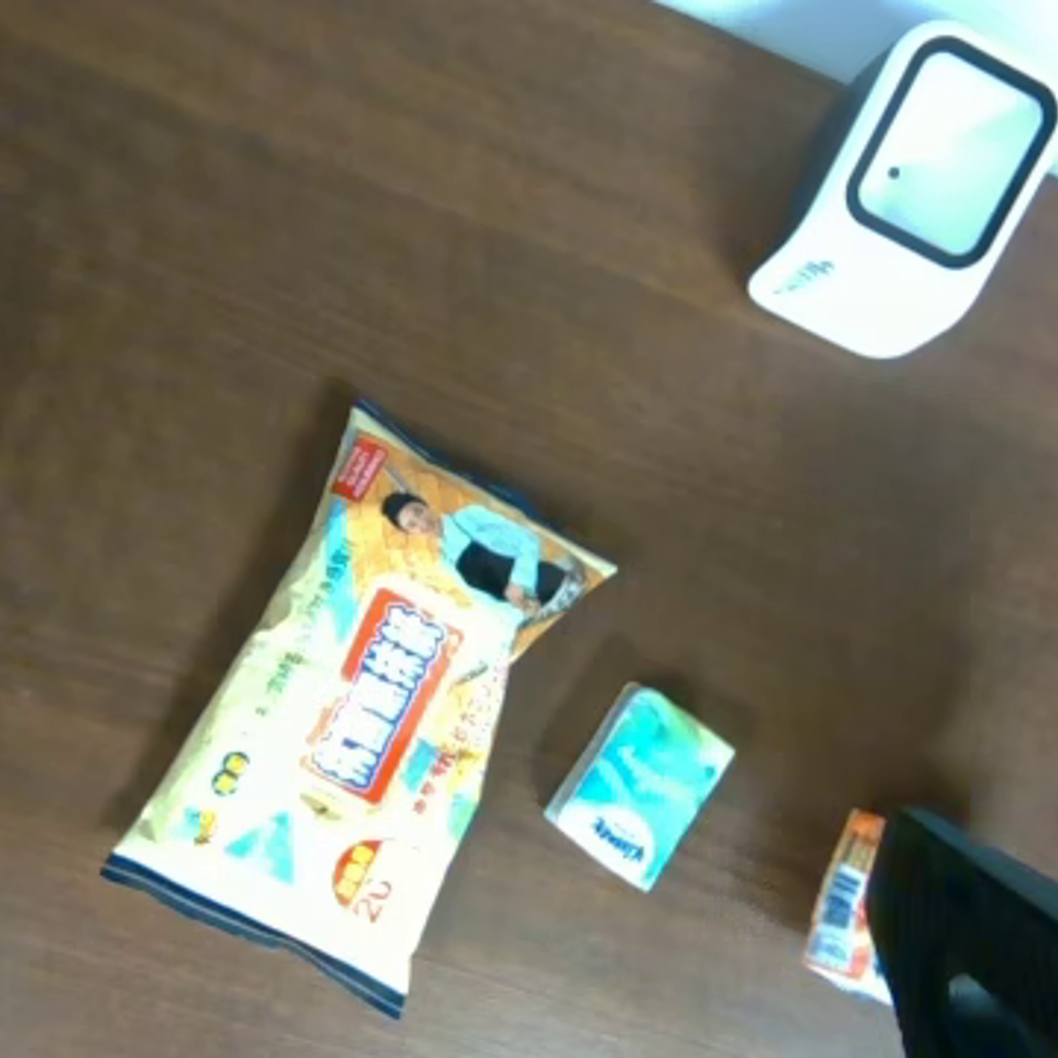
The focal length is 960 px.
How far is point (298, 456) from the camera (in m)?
0.441
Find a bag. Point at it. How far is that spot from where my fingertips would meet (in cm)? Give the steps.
Where the fingertips would meet: at (398, 869), depth ≈ 9.5 cm
Bag: at (292, 839), depth ≈ 39.4 cm
Ahead = object depth - fingertip depth = 39.4 - 9.5 = 29.9 cm
Right of the fingertips ≈ -4.7 cm
Down from the fingertips ≈ 9.3 cm
Total distance = √(ahead² + right² + down²) = √(29.9² + (-4.7)² + 9.3²) = 31.7 cm
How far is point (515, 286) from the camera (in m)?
0.467
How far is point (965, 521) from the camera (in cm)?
49.5
